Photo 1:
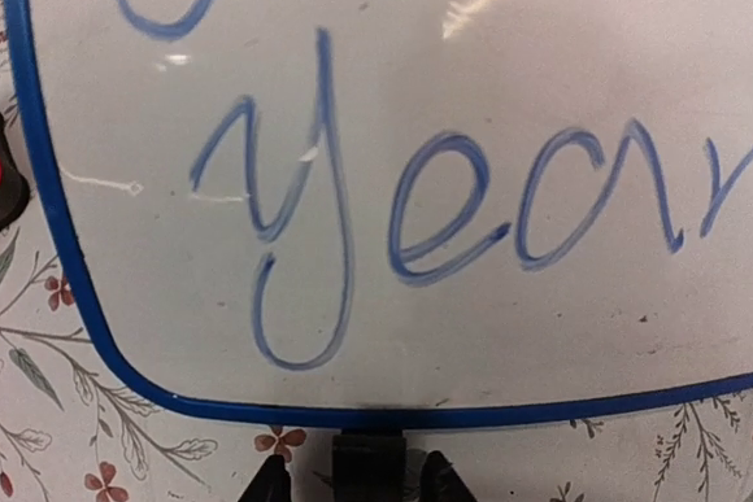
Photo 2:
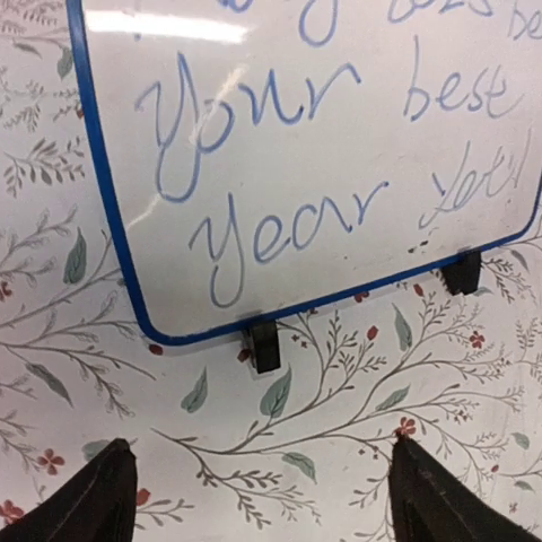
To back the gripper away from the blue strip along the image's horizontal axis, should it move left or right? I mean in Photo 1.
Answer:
right
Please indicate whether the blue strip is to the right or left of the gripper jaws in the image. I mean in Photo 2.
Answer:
left
